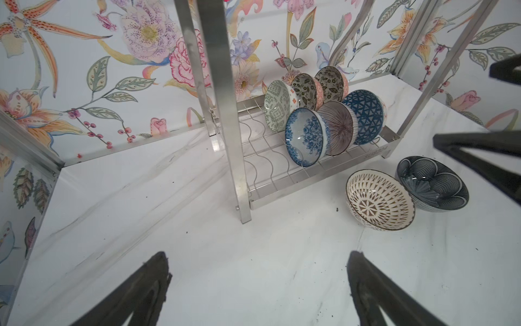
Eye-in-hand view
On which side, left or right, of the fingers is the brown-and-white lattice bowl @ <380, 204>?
right

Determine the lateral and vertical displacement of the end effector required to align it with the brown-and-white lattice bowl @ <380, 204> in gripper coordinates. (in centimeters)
right: 25.0 centimeters, down: 15.4 centimeters

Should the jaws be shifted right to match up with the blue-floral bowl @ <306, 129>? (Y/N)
Y

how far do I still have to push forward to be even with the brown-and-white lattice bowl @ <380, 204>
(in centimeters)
22.5 centimeters

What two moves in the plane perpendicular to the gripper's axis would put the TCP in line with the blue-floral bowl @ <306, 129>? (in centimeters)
right: 11.9 centimeters, down: 4.8 centimeters

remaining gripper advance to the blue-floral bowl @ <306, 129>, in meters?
0.349 meters

